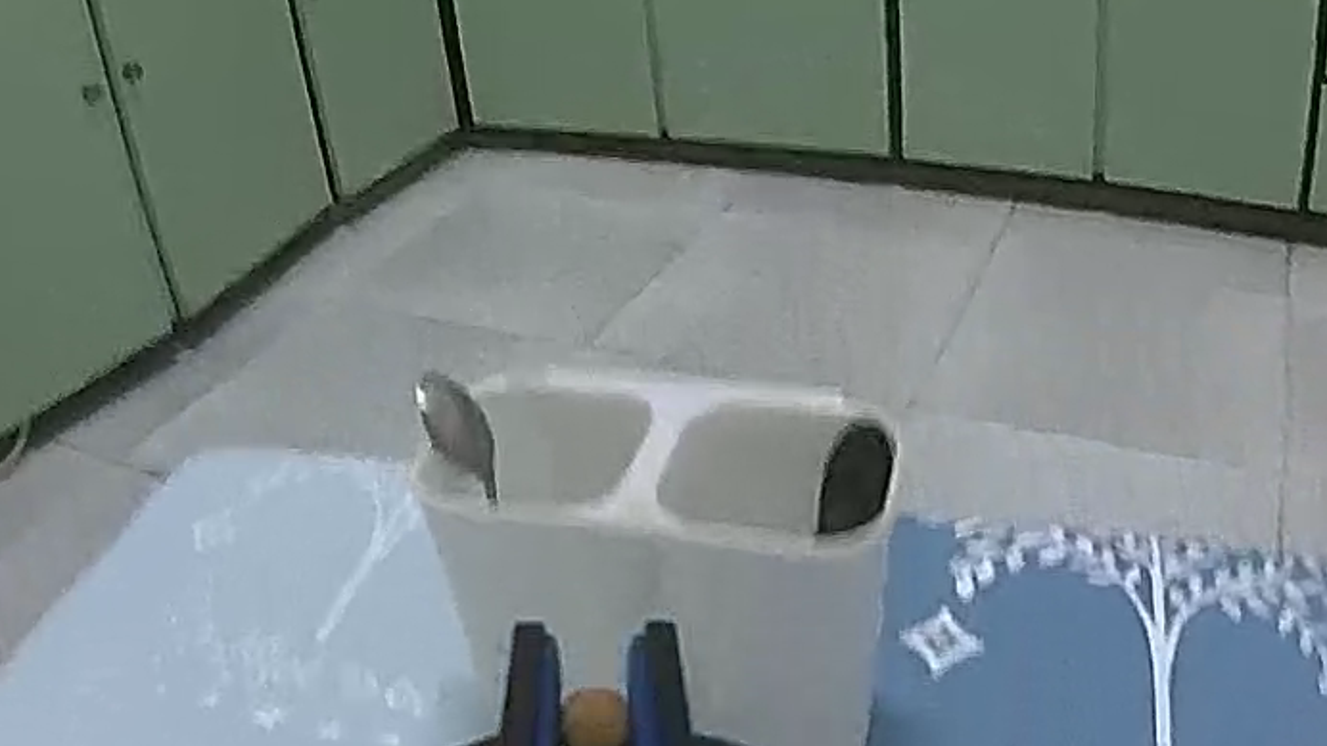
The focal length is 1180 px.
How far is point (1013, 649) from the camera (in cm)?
43.0
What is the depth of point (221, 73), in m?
1.821
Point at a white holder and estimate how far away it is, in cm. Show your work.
Location: (645, 491)
Edge pixels: (432, 537), (880, 598)
Span in pixels = √((880 - 432)² + (598 - 537)²) = 452 px
Physical span ≈ 14.0 cm
Distance = focal length × physical span / span in pixels = 1180 × 14.0 / 452 = 36.5 cm
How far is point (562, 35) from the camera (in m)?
2.235
